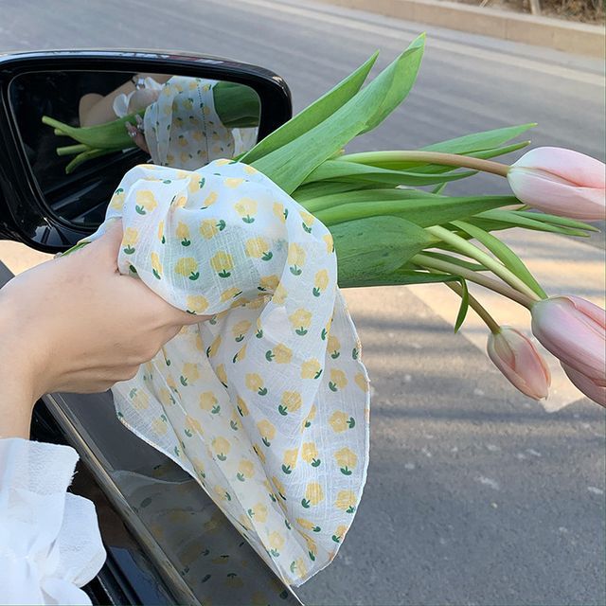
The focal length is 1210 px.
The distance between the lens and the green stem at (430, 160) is 71.3 centimetres.
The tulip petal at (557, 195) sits 62.8 centimetres from the camera.
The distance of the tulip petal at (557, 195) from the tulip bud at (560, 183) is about 0.7 centimetres.
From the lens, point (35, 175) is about 106.1 centimetres away.
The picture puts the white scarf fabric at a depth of 67.3 centimetres.
